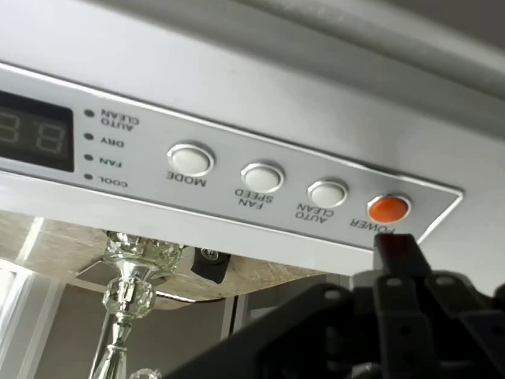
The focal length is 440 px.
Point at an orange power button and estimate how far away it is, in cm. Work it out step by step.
Location: (389, 209)
Edges: (367, 209), (410, 209)
Size in pixels = 410 − 367 = 43 px
Actual size ≈ 1.7 cm
Depth = focal length × actual size / size in pixels = 440 × 1.7 / 43 = 17.4 cm
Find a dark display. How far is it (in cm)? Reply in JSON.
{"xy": [2, 126], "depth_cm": 13.9}
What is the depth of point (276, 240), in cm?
19.0
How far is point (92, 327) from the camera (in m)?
1.255
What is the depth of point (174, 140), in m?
0.146
